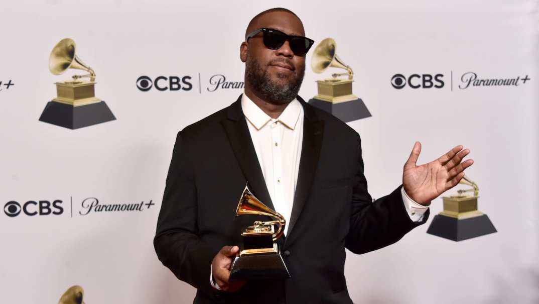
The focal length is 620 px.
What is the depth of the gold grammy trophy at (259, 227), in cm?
178.6
